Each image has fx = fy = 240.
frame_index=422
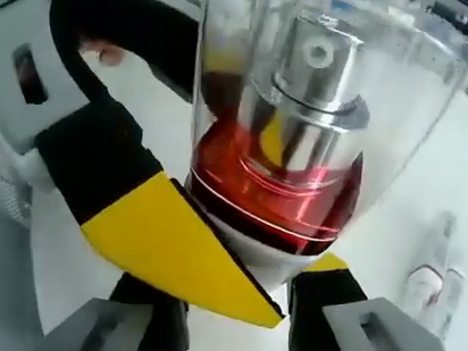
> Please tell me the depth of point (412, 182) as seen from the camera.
23.3 centimetres
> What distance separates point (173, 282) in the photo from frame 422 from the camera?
4.5 centimetres
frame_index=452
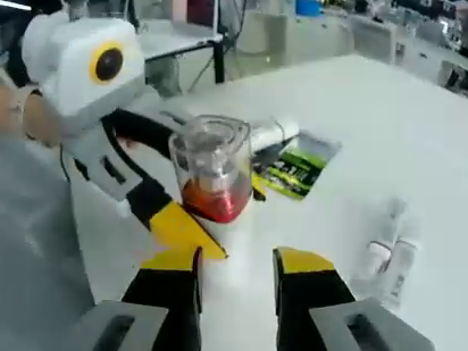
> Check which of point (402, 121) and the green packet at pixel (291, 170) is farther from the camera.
Point (402, 121)
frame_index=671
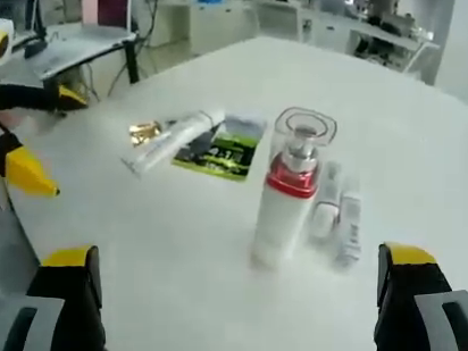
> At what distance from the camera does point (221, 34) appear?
234.4 centimetres
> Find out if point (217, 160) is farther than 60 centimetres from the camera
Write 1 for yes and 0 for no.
0
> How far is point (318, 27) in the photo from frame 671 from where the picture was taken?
187.5 centimetres
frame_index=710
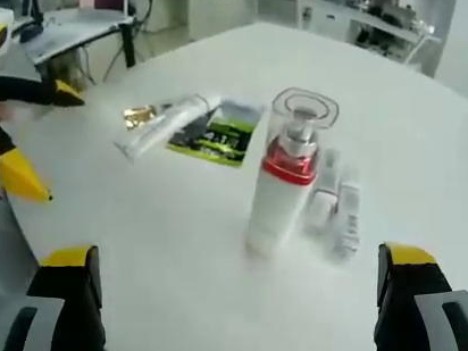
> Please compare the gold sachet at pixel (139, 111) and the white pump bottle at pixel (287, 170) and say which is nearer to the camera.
The white pump bottle
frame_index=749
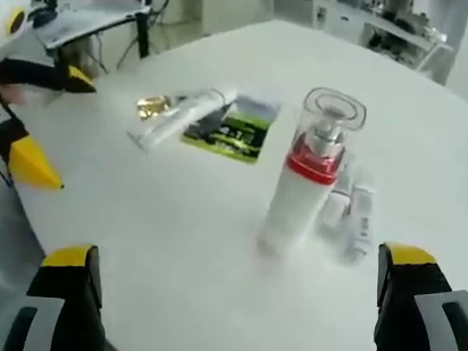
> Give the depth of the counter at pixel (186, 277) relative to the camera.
21.9 centimetres
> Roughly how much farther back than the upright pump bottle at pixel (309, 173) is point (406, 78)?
51.5 centimetres
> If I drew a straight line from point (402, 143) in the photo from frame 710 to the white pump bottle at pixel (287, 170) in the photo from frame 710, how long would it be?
38.1 centimetres
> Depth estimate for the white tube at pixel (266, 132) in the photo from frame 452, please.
38.0 centimetres
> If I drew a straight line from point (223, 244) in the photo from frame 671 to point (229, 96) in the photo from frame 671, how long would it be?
36.7 centimetres
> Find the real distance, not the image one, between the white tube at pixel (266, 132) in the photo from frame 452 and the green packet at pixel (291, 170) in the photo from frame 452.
7.8 centimetres
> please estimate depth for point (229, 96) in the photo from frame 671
52.8 centimetres
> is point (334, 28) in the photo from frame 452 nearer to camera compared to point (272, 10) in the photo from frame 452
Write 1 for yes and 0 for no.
1
